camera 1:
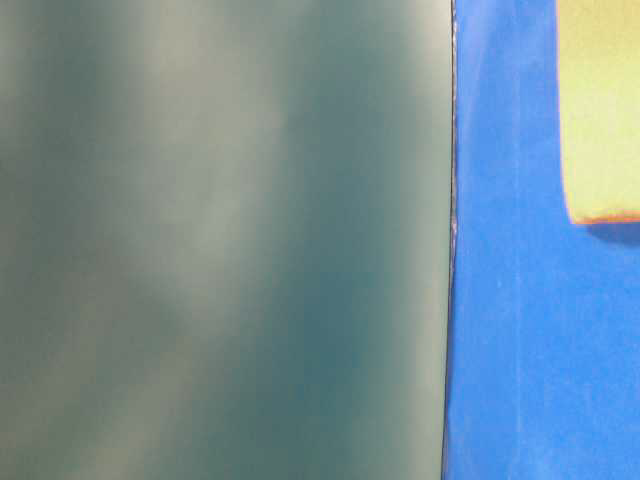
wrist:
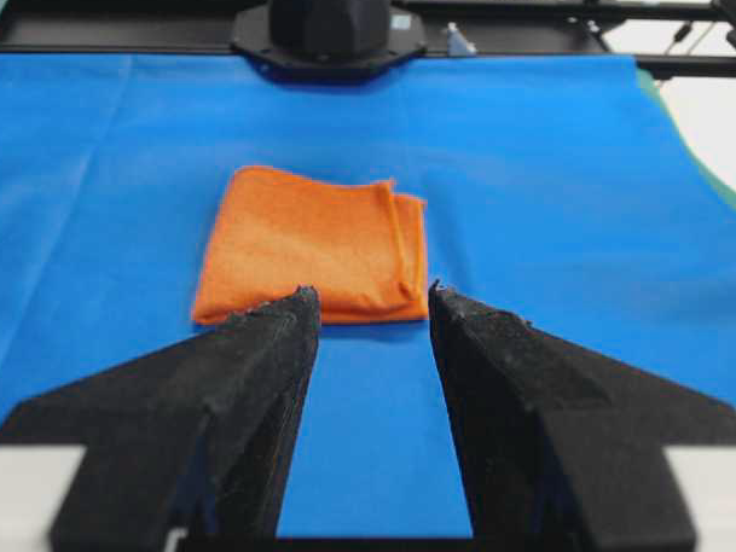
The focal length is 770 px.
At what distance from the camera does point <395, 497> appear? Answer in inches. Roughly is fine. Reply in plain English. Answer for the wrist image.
Looks like 16 inches.
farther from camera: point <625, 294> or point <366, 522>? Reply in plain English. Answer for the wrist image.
That's point <625, 294>.
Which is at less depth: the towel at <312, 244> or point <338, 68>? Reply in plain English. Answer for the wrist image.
The towel at <312, 244> sits closer.
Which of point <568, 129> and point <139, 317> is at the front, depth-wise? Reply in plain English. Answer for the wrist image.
Looks like point <139, 317>.
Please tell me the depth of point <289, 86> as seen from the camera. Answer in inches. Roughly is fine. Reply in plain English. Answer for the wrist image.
Estimated at 30 inches.
